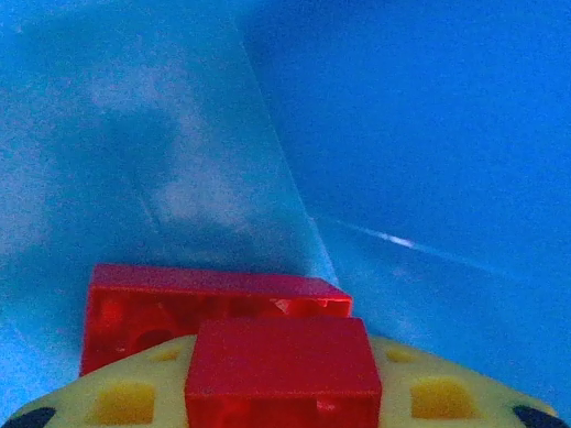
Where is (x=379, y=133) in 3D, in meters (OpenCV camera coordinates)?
(0.018, -0.016, 0.083)

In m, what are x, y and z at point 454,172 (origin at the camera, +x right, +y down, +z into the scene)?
(0.027, -0.007, 0.070)

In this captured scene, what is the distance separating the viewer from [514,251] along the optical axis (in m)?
0.067

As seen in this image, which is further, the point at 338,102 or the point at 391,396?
the point at 338,102

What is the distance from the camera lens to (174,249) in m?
0.116

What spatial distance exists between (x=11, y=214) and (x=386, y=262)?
3.53 inches

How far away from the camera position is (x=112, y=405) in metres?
0.067

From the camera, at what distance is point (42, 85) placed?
0.323ft

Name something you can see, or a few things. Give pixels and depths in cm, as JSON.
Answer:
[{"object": "red brick", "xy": [282, 375], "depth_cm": 6.5}]

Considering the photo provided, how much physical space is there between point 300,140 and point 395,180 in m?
0.035

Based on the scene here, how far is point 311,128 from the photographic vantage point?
10.6 cm

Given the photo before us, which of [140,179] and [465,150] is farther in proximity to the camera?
[140,179]

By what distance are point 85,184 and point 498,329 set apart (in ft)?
0.315

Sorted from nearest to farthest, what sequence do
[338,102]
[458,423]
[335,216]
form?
[458,423] < [338,102] < [335,216]

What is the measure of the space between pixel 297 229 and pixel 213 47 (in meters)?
0.056

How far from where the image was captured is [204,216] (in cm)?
11.8

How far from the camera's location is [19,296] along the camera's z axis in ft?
0.339

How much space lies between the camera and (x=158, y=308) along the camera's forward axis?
0.095 metres
